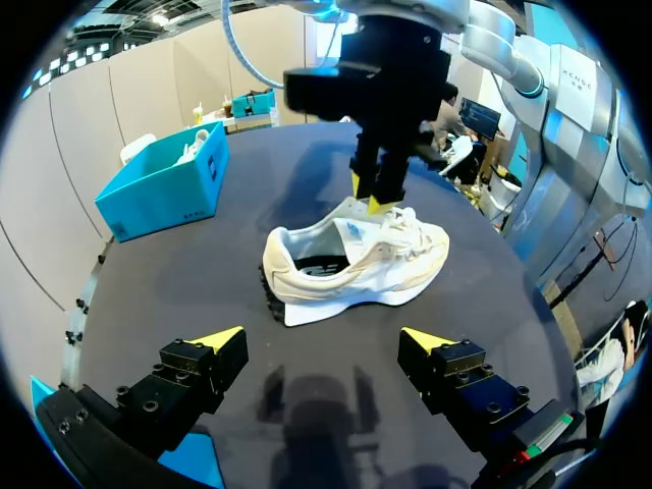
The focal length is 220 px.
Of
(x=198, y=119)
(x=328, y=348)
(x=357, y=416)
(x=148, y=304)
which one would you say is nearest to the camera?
(x=357, y=416)

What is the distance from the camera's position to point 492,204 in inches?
60.83

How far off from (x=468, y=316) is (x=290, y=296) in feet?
0.88

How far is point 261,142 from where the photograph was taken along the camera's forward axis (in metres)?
0.73

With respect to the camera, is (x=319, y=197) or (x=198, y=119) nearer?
(x=319, y=197)

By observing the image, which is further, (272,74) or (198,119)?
(272,74)

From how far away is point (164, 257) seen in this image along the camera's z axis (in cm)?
34.3

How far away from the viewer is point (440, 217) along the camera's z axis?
430 millimetres

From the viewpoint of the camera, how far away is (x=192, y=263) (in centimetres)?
33.5

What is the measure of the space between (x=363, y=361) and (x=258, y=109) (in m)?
1.72

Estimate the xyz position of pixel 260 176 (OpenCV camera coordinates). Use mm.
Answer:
(-170, -195, 536)

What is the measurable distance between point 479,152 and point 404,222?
98.75 inches

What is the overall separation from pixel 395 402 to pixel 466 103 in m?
2.83

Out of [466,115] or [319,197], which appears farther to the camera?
[466,115]

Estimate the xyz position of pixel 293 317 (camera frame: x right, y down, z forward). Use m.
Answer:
(-0.037, 0.084, 0.259)

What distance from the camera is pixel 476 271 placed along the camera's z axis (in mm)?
327

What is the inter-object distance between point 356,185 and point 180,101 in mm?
2709

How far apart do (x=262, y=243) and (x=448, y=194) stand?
0.49 meters

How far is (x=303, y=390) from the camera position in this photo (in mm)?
211

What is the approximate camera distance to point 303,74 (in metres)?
0.10

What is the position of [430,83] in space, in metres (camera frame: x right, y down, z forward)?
(0.076, -0.119, 0.105)

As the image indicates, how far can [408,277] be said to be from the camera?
0.859 feet

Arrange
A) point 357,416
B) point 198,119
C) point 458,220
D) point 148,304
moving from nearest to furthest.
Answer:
point 357,416 < point 148,304 < point 458,220 < point 198,119
